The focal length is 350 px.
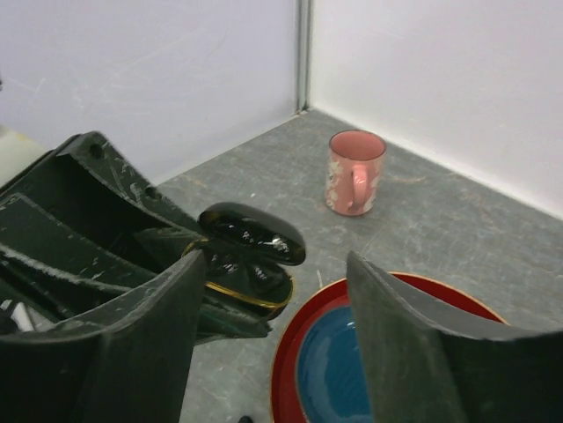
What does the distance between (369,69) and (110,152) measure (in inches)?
27.26

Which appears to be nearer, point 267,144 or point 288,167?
point 288,167

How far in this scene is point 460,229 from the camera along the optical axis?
21.90 inches

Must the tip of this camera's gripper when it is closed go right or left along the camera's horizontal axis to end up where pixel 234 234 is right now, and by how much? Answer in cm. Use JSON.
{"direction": "left", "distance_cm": 1.9}

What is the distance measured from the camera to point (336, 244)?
53.9 cm

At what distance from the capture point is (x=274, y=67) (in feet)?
2.656

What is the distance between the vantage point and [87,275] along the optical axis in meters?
0.142

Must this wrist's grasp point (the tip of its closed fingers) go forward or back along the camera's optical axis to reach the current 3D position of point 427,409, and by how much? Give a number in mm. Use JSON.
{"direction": "back", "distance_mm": 77}

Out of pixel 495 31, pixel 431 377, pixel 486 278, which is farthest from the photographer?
pixel 495 31

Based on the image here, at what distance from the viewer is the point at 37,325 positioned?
0.419m

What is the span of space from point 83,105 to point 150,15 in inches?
7.39

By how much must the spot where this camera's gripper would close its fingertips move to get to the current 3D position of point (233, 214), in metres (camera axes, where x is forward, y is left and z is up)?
(0.007, 0.019, 0.020)

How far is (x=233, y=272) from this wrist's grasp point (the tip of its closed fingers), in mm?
22

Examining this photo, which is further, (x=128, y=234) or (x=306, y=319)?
(x=306, y=319)

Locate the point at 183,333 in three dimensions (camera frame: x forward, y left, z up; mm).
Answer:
(116, 33, -41)

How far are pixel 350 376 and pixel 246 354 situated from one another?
125 millimetres

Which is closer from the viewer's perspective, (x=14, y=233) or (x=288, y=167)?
(x=14, y=233)

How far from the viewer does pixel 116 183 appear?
0.550 ft

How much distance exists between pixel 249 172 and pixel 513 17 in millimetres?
496

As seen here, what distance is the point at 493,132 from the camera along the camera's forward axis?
2.023 ft

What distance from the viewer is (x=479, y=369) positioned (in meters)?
0.053

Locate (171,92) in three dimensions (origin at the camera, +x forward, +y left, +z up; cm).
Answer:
(66.4, 21.1, 23.2)

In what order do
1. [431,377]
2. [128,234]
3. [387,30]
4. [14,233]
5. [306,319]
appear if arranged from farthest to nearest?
[387,30]
[306,319]
[128,234]
[14,233]
[431,377]

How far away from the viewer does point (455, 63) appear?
0.608 meters

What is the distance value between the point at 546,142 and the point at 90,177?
67.1cm

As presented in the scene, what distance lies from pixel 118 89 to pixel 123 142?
0.323ft

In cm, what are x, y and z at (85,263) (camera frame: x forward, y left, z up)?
(14.4, 8.2, -2.1)
